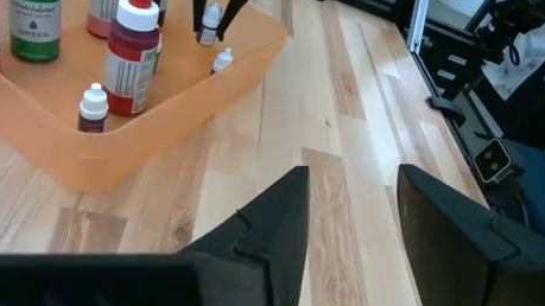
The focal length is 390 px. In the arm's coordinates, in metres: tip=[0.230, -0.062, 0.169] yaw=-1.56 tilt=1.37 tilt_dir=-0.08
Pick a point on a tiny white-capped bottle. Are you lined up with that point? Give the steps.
Tiny white-capped bottle: pixel (213, 17)
Spot straight below the gripper: below the image
Error right in the image ≈ -0.091 m
Error up in the image ≈ 0.287 m
Image right, in the arm's axes = (cos(yaw), sin(yaw)) = (cos(-1.56), sin(-1.56)) = (0.011, -1.000)
Image up, in the arm's axes = (-sin(yaw), cos(yaw)) = (1.000, 0.011)
Move = error right * image right + error up * image up = -0.091 * (0.011, -1.000) + 0.287 * (1.000, 0.011) = (0.286, 0.094) m
New position = tip + move = (0.230, -0.062) + (0.286, 0.094) = (0.516, 0.032) m
Length of the move = sqrt(0.286^2 + 0.094^2) = 0.301 m
Lined up (within 0.02 m)? 0.301 >= 0.02, so no
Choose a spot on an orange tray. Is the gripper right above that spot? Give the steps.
Orange tray: pixel (23, 102)
Spot straight below the gripper: below the image
Error right in the image ≈ -0.158 m
Error up in the image ≈ 0.115 m
Image right, in the arm's axes = (cos(yaw), sin(yaw)) = (cos(-1.56), sin(-1.56)) = (0.011, -1.000)
Image up, in the arm's axes = (-sin(yaw), cos(yaw)) = (1.000, 0.011)
Move = error right * image right + error up * image up = -0.158 * (0.011, -1.000) + 0.115 * (1.000, 0.011) = (0.113, 0.159) m
New position = tip + move = (0.230, -0.062) + (0.113, 0.159) = (0.343, 0.097) m
Length of the move = sqrt(0.113^2 + 0.159^2) = 0.195 m
Lined up (within 0.02 m)? 0.195 >= 0.02, so no
